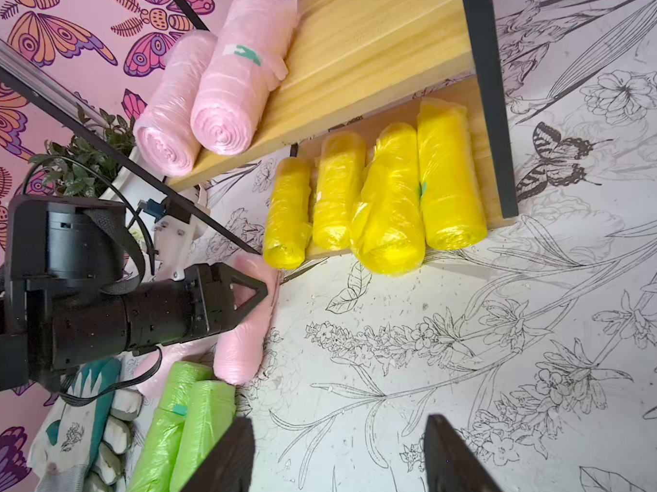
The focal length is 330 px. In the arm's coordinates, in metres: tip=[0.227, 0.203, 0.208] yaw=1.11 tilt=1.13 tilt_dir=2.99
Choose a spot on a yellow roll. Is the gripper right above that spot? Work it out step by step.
Yellow roll: pixel (449, 200)
Going straight down, the gripper lands at: (484, 462)
Gap right in the picture ≈ 0.022 m (measured in the arm's xy plane; from this camera angle, the point appears left of the landing spot)
Gap up in the picture ≈ 0.183 m
Picture right, in the arm's axes = (cos(yaw), sin(yaw)) = (cos(1.11), sin(1.11)) = (0.445, 0.896)
Picture up, in the arm's axes = (-sin(yaw), cos(yaw)) = (-0.896, 0.445)
Move = gap right × picture right + gap up × picture up = 0.022 × (0.445, 0.896) + 0.183 × (-0.896, 0.445) = (-0.154, 0.101) m
Goal = tip + move = (0.227, 0.203) + (-0.154, 0.101) = (0.073, 0.304) m
Distance to move = √((-0.154)² + 0.101²) = 0.184 m
Lined up (within 0.02 m)? 0.184 ≥ 0.02, so no
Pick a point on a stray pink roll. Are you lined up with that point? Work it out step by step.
Stray pink roll: pixel (240, 345)
Going straight down, the gripper lands at: (484, 462)
Gap right in the picture ≈ -0.227 m
Gap up in the picture ≈ 0.104 m
Picture right, in the arm's axes = (cos(yaw), sin(yaw)) = (cos(1.11), sin(1.11)) = (0.445, 0.896)
Picture up, in the arm's axes = (-sin(yaw), cos(yaw)) = (-0.896, 0.445)
Move = gap right × picture right + gap up × picture up = -0.227 × (0.445, 0.896) + 0.104 × (-0.896, 0.445) = (-0.194, -0.157) m
Goal = tip + move = (0.227, 0.203) + (-0.194, -0.157) = (0.033, 0.046) m
Distance to move = √((-0.194)² + (-0.157)²) = 0.250 m
Lined up (within 0.02 m)? 0.250 ≥ 0.02, so no
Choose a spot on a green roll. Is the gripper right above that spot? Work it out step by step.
Green roll: pixel (211, 405)
Going straight down, the gripper lands at: (484, 462)
Gap right in the picture ≈ -0.250 m
Gap up in the picture ≈ 0.047 m
Picture right, in the arm's axes = (cos(yaw), sin(yaw)) = (cos(1.11), sin(1.11)) = (0.445, 0.896)
Picture up, in the arm's axes = (-sin(yaw), cos(yaw)) = (-0.896, 0.445)
Move = gap right × picture right + gap up × picture up = -0.250 × (0.445, 0.896) + 0.047 × (-0.896, 0.445) = (-0.153, -0.203) m
Goal = tip + move = (0.227, 0.203) + (-0.153, -0.203) = (0.074, 0.000) m
Distance to move = √((-0.153)² + (-0.203)²) = 0.254 m
Lined up (within 0.02 m)? 0.254 ≥ 0.02, so no
